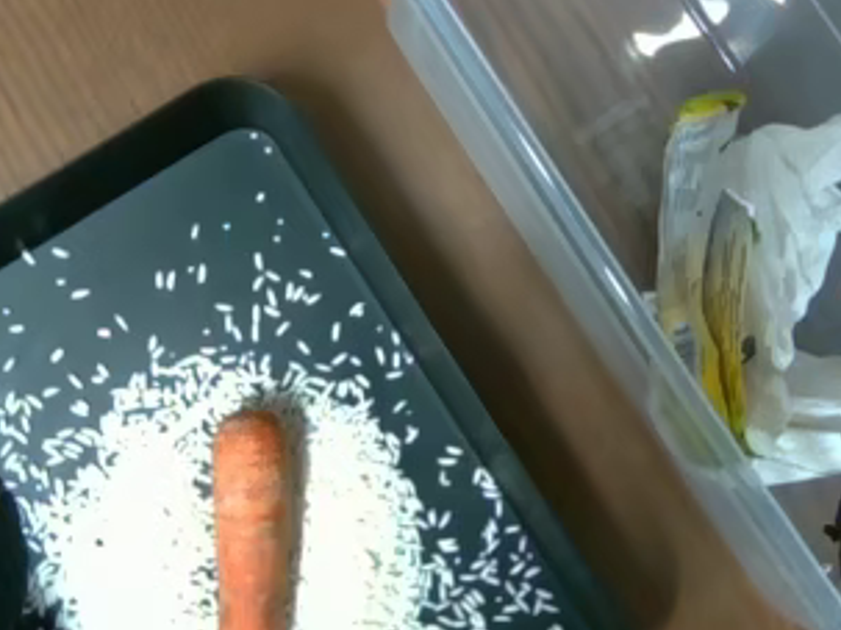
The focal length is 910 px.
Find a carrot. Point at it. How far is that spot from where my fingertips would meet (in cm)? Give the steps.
Where the fingertips would meet: at (415, 521), depth ≈ 9.5 cm
Carrot: at (256, 489), depth ≈ 31.4 cm
Ahead = object depth - fingertip depth = 31.4 - 9.5 = 21.9 cm
Right of the fingertips ≈ -5.8 cm
Down from the fingertips ≈ 6.7 cm
Straight-line distance = √(ahead² + right² + down²) = √(21.9² + (-5.8)² + 6.7²) = 23.6 cm
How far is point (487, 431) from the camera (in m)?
0.342
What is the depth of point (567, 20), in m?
0.370
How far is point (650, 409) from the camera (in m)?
0.341
